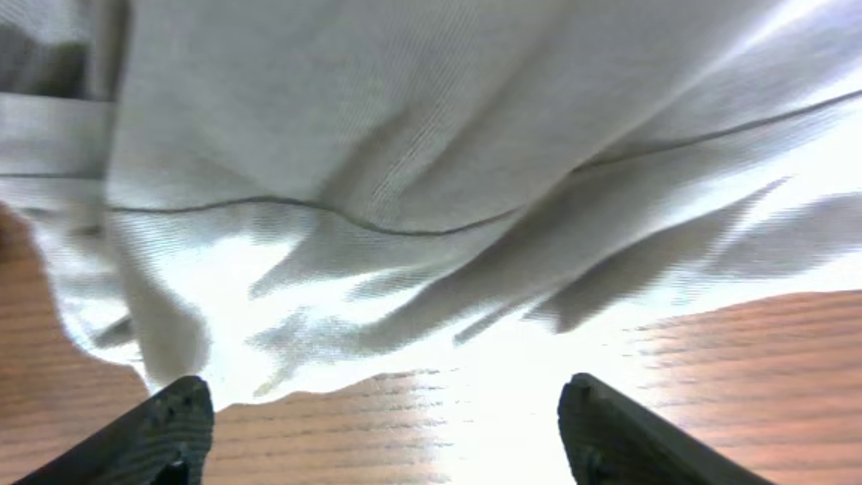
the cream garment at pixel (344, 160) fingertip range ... 4.7 cm
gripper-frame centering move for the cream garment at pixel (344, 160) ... 0.7 cm left / 4.3 cm up
